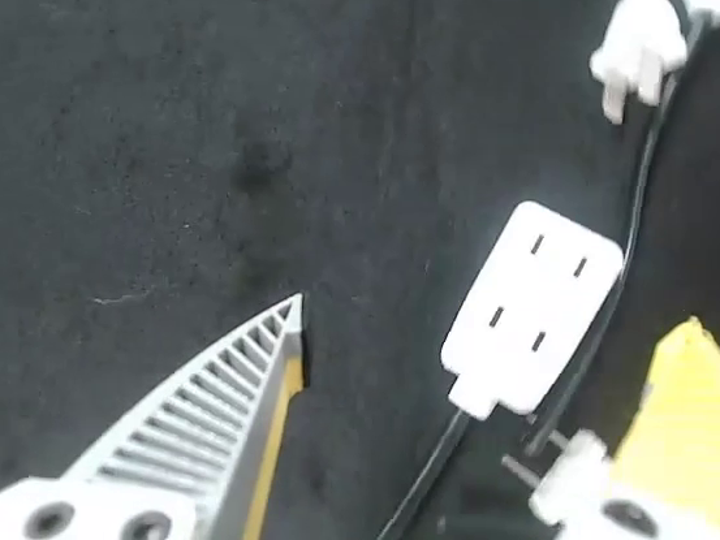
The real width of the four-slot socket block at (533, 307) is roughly 3 cm.
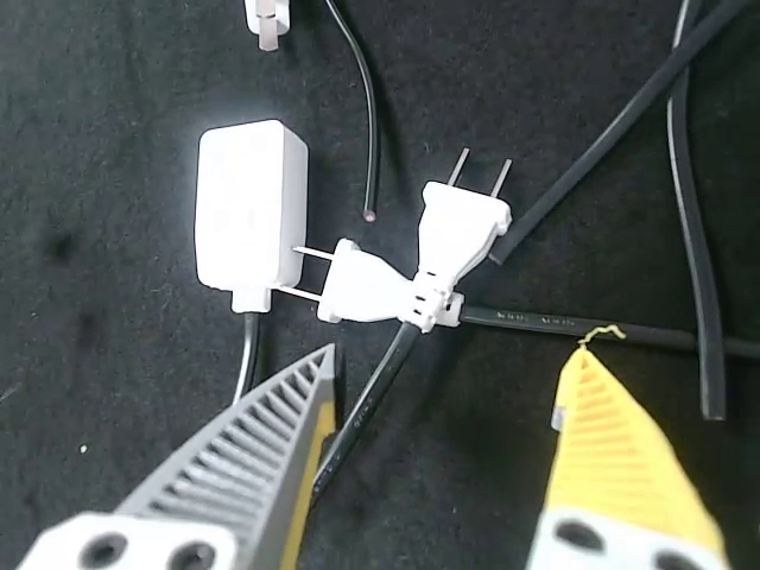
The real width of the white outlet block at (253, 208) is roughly 3 cm.
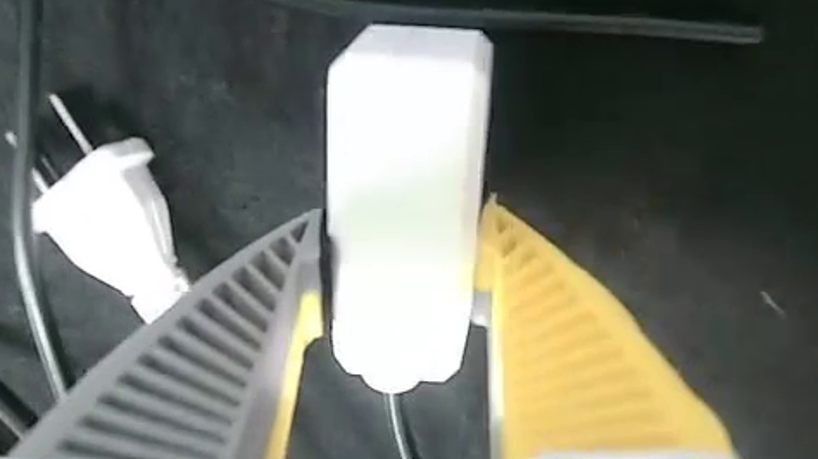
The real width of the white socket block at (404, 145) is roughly 2 cm.
